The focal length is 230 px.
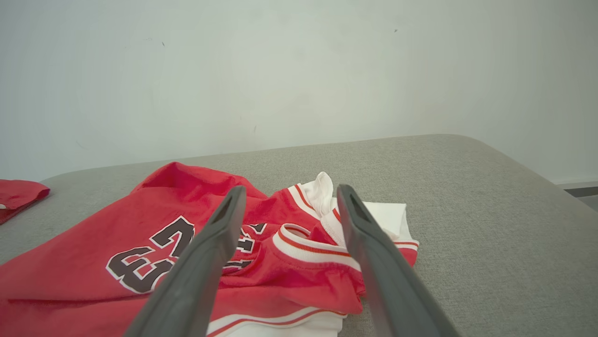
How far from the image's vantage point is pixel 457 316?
0.172 m

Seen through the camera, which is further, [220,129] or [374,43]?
[220,129]

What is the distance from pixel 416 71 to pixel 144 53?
0.702 metres

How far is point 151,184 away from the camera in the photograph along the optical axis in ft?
1.000

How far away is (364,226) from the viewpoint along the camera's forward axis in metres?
0.084

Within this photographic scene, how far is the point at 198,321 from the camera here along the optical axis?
60 millimetres

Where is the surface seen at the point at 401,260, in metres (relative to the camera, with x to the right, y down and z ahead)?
(0.031, 0.023, 0.071)

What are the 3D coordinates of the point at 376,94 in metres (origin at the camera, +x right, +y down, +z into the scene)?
(0.199, -0.240, 0.599)

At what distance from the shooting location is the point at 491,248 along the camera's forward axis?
0.713 ft

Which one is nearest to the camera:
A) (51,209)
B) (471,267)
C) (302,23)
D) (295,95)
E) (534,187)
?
(471,267)

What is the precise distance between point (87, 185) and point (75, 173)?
0.149m

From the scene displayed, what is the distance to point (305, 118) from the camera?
0.640 metres

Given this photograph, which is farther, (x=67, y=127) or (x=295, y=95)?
(x=67, y=127)

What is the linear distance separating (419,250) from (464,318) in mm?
67

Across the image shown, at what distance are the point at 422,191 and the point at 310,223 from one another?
16.0 cm

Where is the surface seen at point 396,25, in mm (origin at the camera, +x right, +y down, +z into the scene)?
(225, -374, 525)

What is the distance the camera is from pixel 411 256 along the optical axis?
20.2cm

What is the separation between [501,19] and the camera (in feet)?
1.642

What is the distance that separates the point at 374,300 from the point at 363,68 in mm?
617

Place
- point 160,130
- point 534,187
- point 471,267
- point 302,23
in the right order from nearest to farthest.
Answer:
point 471,267
point 534,187
point 302,23
point 160,130

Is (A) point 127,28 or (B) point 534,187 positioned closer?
(B) point 534,187

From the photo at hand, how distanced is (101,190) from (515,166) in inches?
27.47

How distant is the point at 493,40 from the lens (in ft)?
1.711
